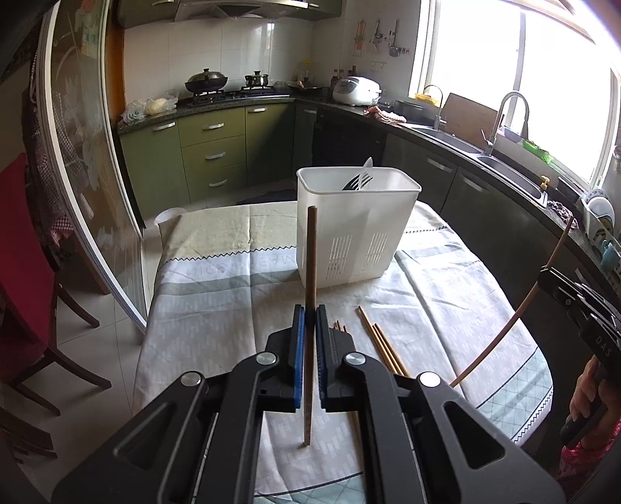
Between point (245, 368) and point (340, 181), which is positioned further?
point (340, 181)

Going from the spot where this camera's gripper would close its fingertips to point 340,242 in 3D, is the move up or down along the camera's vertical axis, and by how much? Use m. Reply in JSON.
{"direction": "up", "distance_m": 0.049}

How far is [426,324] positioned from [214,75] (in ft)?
6.007

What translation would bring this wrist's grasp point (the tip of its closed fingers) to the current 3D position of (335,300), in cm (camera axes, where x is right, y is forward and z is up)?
(3.7, 19.6, -2.9)

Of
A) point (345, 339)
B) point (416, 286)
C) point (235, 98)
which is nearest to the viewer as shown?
point (345, 339)

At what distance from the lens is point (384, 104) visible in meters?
1.330

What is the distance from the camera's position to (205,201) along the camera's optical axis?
169.0 centimetres

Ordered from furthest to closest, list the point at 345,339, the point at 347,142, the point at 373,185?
1. the point at 347,142
2. the point at 373,185
3. the point at 345,339

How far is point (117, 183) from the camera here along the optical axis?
1001 millimetres

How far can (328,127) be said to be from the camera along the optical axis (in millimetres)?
1352

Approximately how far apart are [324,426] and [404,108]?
64.01 inches

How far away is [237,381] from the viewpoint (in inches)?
2.59

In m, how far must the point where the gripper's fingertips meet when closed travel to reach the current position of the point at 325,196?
0.135

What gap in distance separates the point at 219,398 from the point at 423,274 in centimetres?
38.3

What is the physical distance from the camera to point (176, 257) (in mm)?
359

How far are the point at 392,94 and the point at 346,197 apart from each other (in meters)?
1.717

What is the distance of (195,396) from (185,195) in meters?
1.801

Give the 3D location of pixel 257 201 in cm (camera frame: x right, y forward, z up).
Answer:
(-39.5, 180.8, 41.2)

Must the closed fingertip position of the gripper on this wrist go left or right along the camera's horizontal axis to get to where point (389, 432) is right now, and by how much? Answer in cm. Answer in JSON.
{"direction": "right", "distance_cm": 2.1}

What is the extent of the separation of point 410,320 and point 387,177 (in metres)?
0.201

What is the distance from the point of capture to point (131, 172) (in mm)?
1189

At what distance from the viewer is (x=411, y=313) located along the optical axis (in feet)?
1.032

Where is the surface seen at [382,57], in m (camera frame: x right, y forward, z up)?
(0.559, 1.293, 1.493)

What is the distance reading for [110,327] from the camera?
0.903 metres

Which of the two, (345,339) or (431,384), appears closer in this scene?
(431,384)

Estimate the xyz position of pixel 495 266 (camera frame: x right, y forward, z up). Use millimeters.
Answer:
(772, 767, -50)

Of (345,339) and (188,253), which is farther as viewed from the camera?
(188,253)
